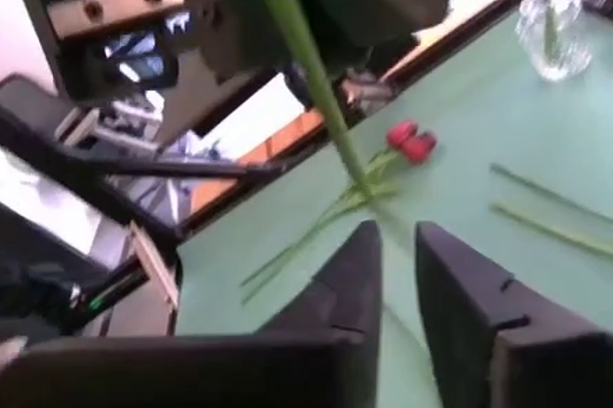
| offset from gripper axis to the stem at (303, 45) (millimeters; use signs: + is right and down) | (-27, -43) |
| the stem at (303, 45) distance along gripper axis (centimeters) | 2.8 |
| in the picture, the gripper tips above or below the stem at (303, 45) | below |
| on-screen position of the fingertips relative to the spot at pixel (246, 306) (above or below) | above |
